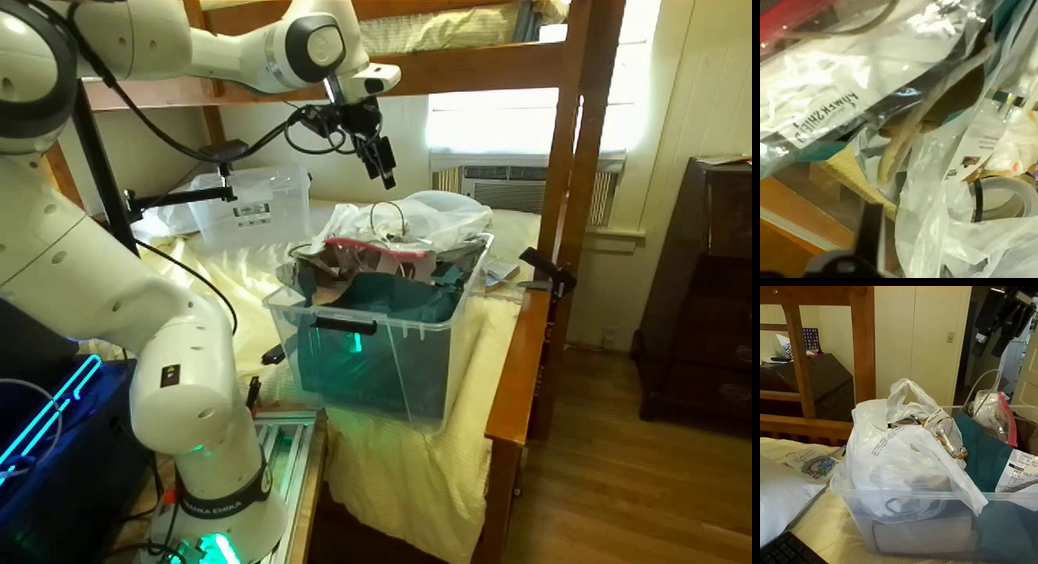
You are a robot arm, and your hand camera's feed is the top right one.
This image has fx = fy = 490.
- Estimate the camera's range to pixel (988, 69). [metres] Tell me briefly.
- Its depth is about 0.27 meters.
- In this picture, how far from the camera is the tape roll at (1008, 198) in metres? Tell me briefly.
- Close to 0.41 meters.
- What's the distance between pixel (781, 245) and the tape roll at (1008, 198) in metres? Tell me briefly.
- roughly 1.63 meters
